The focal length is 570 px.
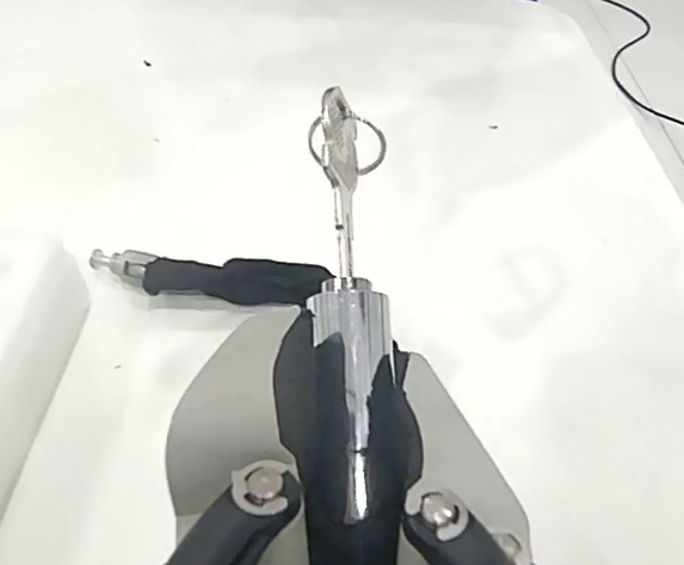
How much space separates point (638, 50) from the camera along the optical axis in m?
1.845

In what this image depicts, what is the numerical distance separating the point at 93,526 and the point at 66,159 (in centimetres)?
23.9

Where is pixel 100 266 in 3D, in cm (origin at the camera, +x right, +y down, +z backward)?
(-12.6, -0.8, -30.4)

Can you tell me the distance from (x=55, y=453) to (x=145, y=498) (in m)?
0.045

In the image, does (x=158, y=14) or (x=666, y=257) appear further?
(x=158, y=14)

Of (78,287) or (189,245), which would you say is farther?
(189,245)

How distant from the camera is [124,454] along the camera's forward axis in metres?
0.237

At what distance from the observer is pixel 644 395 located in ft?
0.892

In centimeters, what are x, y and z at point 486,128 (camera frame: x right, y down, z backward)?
(10.1, -10.7, -41.5)

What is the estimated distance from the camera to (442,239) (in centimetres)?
33.8

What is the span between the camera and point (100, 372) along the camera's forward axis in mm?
264

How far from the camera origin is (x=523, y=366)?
0.921ft

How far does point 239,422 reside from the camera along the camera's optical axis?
9.7 cm

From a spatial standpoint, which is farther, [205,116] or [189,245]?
[205,116]

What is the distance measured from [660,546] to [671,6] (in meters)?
2.378

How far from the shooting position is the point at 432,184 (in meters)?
0.370

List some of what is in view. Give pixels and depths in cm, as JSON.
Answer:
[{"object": "key", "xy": [342, 166], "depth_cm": 14.7}, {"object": "lock", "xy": [351, 321], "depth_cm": 12.3}]

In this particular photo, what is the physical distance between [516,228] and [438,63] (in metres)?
0.184
